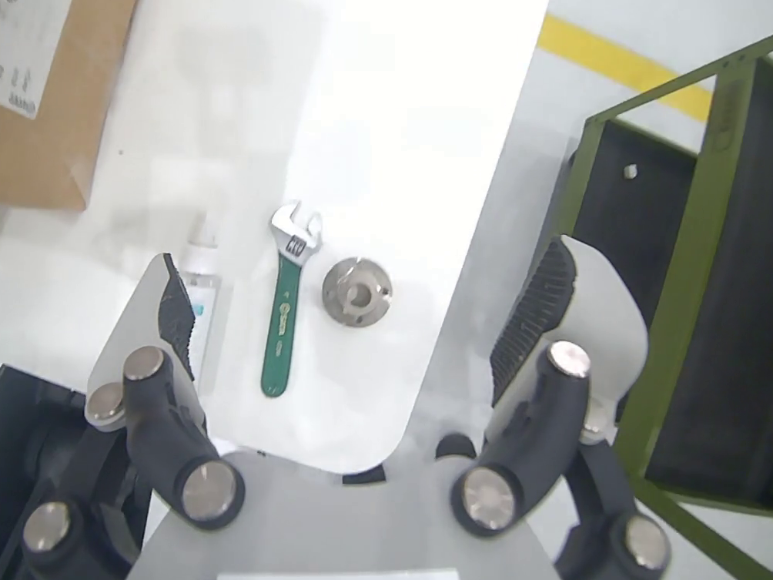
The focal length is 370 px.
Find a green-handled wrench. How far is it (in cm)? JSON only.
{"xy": [296, 243], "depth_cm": 28.9}
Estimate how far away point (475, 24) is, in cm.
30.4
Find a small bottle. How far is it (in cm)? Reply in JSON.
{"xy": [201, 259], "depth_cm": 26.7}
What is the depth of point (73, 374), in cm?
28.7
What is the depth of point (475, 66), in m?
0.305
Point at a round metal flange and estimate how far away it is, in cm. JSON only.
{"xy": [358, 290], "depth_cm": 28.4}
